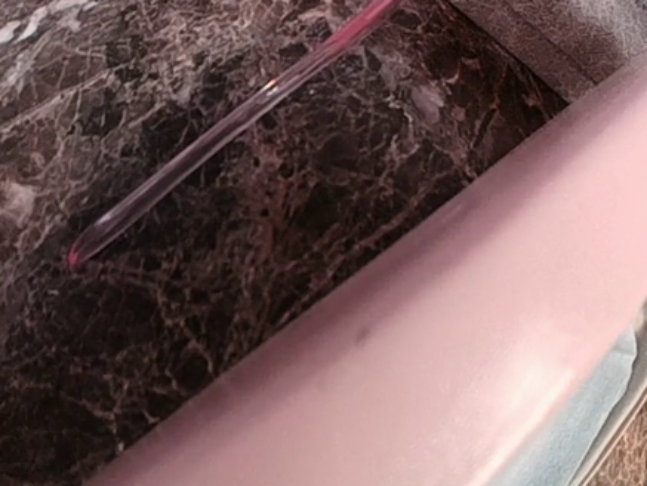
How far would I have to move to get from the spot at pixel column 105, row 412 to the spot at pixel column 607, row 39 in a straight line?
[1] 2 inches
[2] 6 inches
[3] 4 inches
2
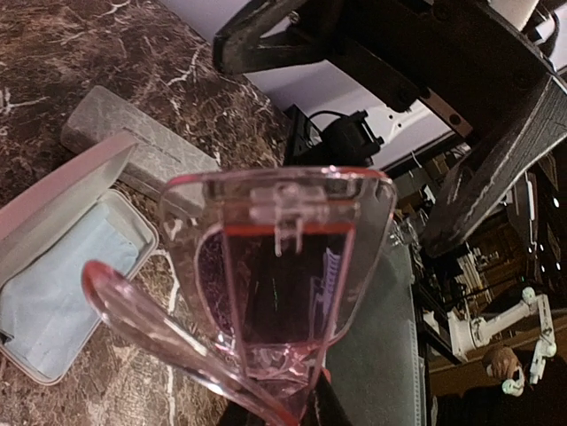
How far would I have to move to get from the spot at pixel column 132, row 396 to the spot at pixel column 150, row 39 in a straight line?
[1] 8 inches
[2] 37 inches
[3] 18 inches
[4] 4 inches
3
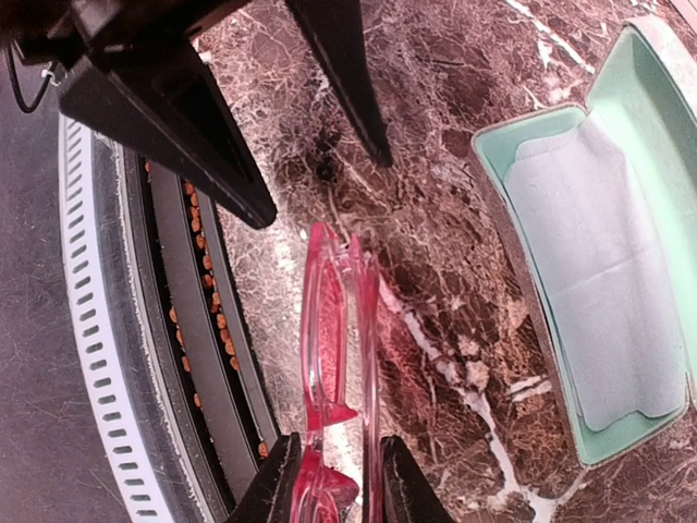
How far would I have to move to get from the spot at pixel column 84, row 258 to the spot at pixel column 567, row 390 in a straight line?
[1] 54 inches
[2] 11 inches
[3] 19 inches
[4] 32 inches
2
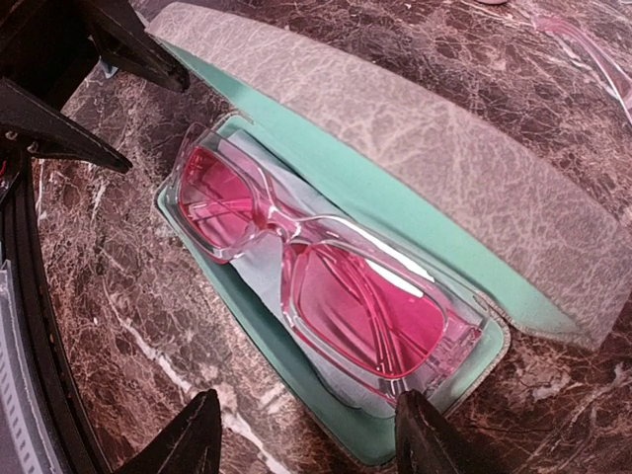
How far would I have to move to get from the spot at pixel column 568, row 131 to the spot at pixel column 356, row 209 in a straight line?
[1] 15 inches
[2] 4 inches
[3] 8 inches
2
